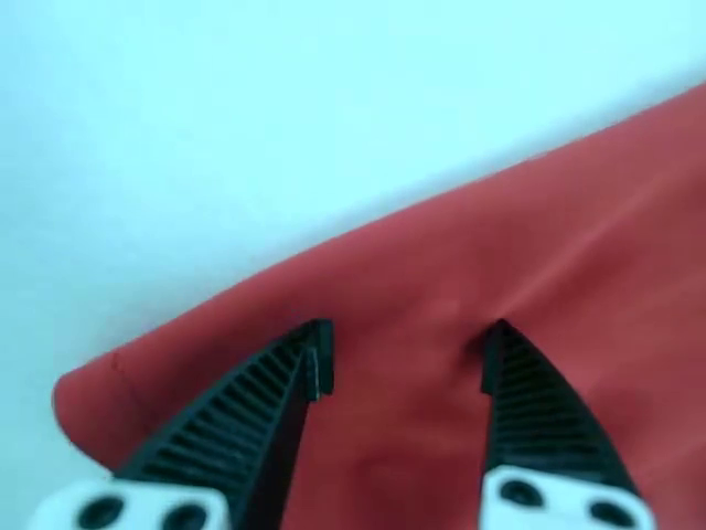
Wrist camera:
Q: Depth of the spot at pixel <567, 297> from the viewer? I need it in m. A rough figure will do.
A: Around 0.13 metres
Q: In terms of distance from the camera, does the spot at pixel <584, 455> exceed the spot at pixel <451, 485>? (Y/N)
A: N
Q: From where the camera stands, is the spot at pixel <298, 373> or the spot at pixel <440, 489> closer?
A: The spot at pixel <298, 373>
Q: For this photo, is the spot at pixel <255, 438> or the spot at pixel <439, 182> closer to the camera?
A: The spot at pixel <255, 438>
Q: Give me the direct distance from the spot at pixel <440, 489> to the spot at pixel <298, 373>. I need it in m. A rough figure will do.
A: Around 0.07 metres
